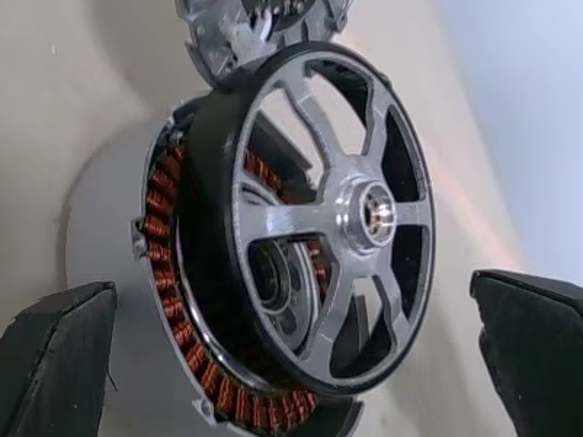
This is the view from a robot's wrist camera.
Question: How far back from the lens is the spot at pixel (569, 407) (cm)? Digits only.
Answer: 8.0

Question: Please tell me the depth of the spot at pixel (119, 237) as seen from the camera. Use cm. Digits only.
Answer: 10.7

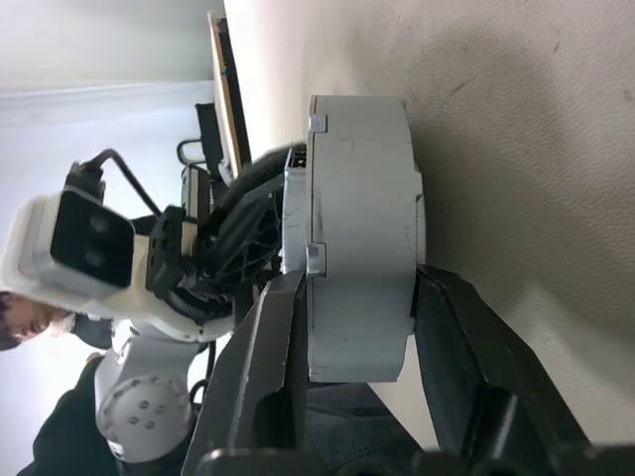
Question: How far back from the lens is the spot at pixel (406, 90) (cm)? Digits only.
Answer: 14.5

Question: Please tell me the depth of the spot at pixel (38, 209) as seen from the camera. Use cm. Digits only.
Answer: 15.6

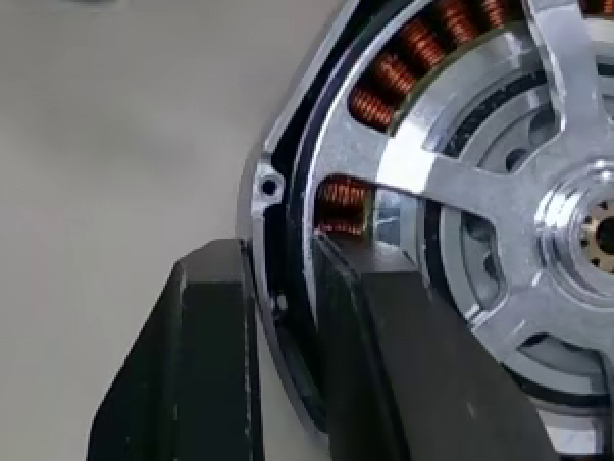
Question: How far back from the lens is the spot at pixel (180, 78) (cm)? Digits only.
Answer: 14.3

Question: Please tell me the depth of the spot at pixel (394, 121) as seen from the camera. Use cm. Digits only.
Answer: 11.0

